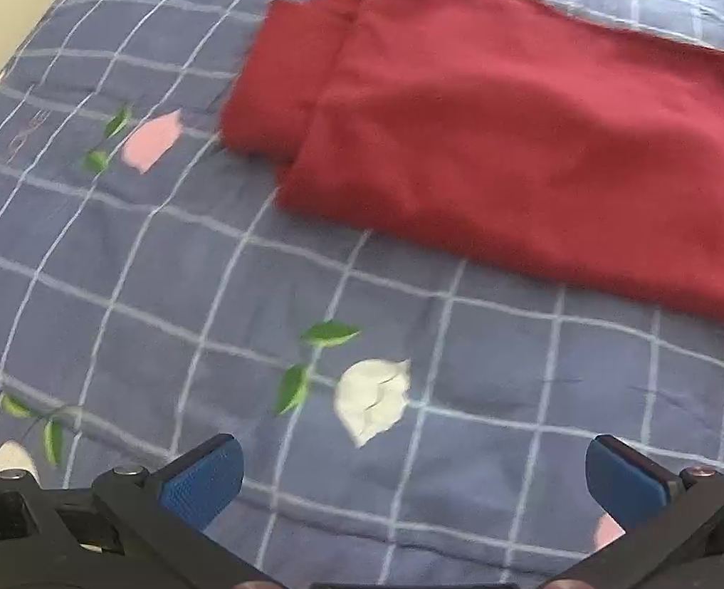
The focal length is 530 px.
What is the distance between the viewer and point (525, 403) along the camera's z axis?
299 mm

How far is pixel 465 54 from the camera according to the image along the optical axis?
362 millimetres

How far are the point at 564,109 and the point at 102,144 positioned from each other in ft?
1.103

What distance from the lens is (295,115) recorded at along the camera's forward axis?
337 millimetres

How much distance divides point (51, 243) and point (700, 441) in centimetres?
45.8

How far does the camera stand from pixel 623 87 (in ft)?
1.229

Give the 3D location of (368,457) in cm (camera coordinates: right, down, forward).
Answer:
(0.3, 9.1, 28.8)

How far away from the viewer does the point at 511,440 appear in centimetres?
29.1

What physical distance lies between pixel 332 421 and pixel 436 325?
0.084 metres

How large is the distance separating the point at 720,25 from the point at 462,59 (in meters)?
0.329

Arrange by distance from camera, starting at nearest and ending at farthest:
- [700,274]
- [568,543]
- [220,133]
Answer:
1. [568,543]
2. [700,274]
3. [220,133]

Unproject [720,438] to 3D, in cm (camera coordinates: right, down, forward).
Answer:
(23.5, 9.5, 28.5)

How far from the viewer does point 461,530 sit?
27.2 cm

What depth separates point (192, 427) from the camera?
29.2cm

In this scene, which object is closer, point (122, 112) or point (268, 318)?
point (268, 318)

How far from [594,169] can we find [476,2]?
7.32 inches

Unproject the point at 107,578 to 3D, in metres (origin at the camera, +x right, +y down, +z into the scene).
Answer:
(-0.036, 0.038, 0.059)

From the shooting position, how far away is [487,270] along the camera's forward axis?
32.8cm

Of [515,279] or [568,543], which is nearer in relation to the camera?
[568,543]

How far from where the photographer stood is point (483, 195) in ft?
1.076

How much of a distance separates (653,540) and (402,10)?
412 millimetres

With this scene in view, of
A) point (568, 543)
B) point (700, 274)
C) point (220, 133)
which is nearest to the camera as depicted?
point (568, 543)

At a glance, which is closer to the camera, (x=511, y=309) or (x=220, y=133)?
(x=511, y=309)
